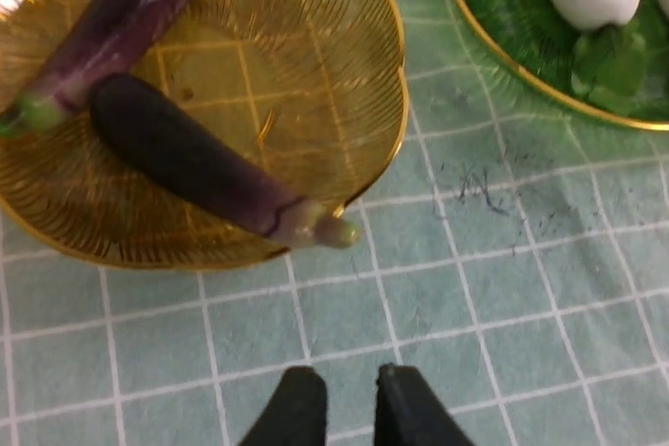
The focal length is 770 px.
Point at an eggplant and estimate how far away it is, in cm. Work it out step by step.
Position in the image: (154, 137)
Edge pixels: (91, 92), (312, 245)
Size in the image = √((312 - 91)² + (245 - 92)²) = 269 px
True size ≈ 14.0 cm
Depth = focal length × true size / size in the image = 770 × 14.0 / 269 = 40.1 cm
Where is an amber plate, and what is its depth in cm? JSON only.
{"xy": [276, 60], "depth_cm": 46.6}
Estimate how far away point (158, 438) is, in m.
0.370
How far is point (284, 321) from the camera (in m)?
0.402
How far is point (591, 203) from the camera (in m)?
0.456
